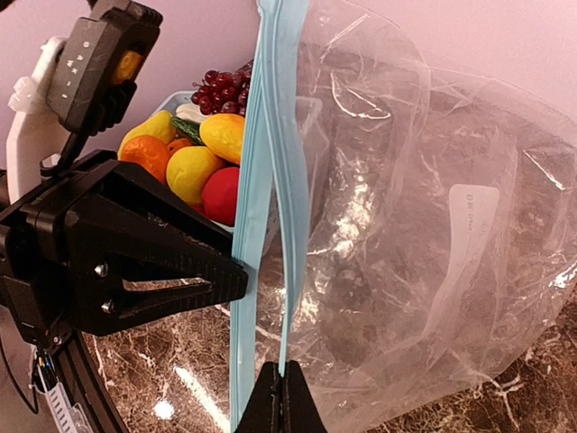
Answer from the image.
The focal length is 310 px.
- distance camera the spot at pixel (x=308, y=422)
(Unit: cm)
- Somewhere near 6.0 cm.
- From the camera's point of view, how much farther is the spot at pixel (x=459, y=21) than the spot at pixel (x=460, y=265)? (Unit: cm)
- Something like 6.4 cm.
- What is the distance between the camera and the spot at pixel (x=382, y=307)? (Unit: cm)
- It's roughly 30.3 cm from the lens.
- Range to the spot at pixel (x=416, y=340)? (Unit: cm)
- About 27.3 cm from the camera.
